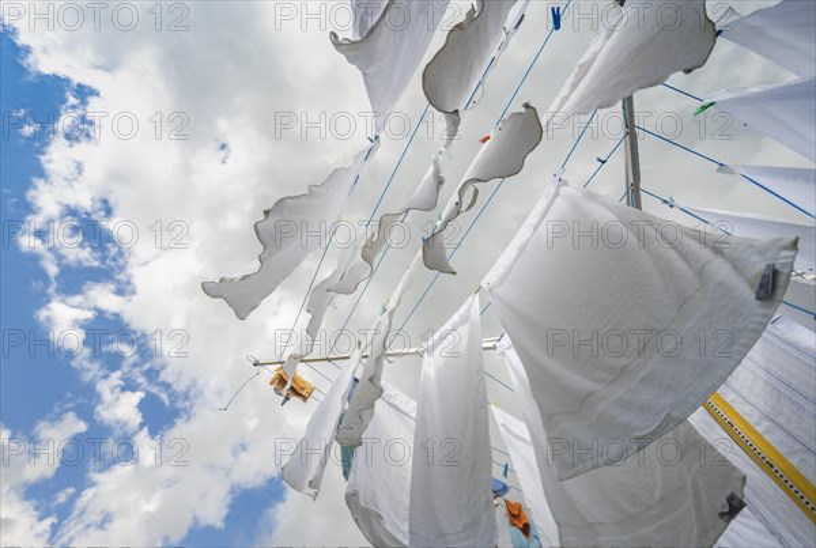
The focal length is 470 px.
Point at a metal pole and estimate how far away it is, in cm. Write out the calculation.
Location: (631, 155)
Edge pixels: (630, 95), (634, 207)
Size in the image = sqrt((634 - 630)^2 + (207 - 95)^2) = 112 px
True size: about 45.0 cm
Depth = focal length * true size / size in the image = 470 * 45.0 / 112 = 188.8 cm
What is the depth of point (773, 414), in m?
1.971
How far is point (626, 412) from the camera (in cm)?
120.3
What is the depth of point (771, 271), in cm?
110.0
